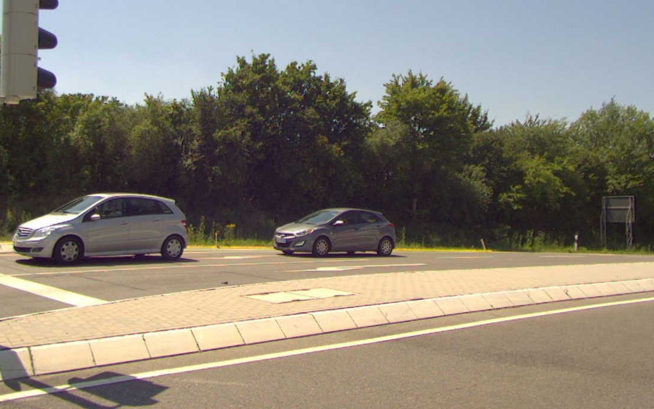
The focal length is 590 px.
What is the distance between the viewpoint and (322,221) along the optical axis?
17756mm

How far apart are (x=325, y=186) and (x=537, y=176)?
1554 centimetres

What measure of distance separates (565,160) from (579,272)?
120ft

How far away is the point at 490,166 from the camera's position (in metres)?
44.1

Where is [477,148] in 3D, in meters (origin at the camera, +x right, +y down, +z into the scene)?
(10.84, -3.98, 44.76)

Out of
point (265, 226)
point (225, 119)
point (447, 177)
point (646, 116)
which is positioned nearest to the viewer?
point (265, 226)

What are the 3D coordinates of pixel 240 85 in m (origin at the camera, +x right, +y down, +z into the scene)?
(-5.32, -7.05, 35.46)

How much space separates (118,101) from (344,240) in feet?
74.9

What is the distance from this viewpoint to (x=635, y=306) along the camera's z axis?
895cm

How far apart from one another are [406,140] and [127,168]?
1688 cm

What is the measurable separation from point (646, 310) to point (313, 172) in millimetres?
30971

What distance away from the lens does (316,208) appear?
3703cm

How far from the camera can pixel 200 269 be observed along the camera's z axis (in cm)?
1141

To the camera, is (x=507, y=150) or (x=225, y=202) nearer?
(x=225, y=202)

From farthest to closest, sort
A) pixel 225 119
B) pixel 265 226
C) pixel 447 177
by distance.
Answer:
pixel 447 177, pixel 225 119, pixel 265 226

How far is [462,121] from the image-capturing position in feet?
129

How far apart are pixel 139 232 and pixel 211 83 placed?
2147 cm

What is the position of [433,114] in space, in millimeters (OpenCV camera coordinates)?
(6536, -5477, 37754)

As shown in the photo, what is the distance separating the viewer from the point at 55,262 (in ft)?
39.1

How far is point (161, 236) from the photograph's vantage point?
14.1m

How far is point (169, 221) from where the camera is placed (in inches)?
564

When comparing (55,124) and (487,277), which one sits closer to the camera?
(487,277)

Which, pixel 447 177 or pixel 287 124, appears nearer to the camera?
pixel 287 124
